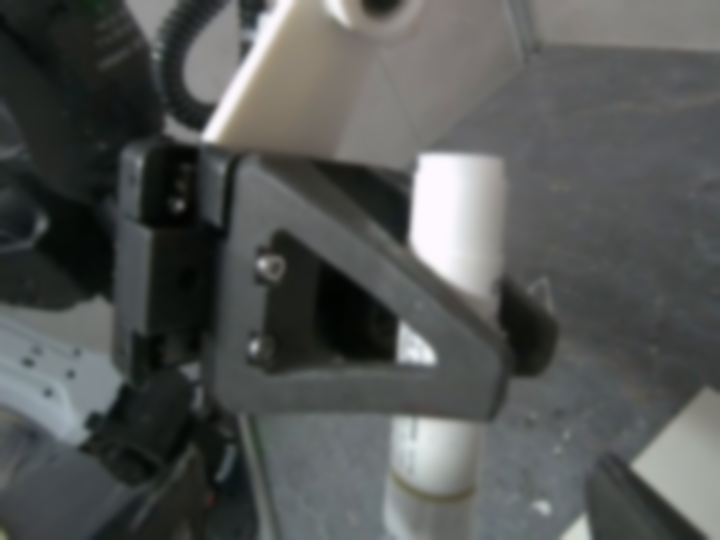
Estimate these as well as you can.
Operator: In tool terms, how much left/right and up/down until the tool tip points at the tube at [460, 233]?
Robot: Right 15 mm / up 43 mm.
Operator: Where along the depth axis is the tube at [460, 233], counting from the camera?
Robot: About 97 mm.
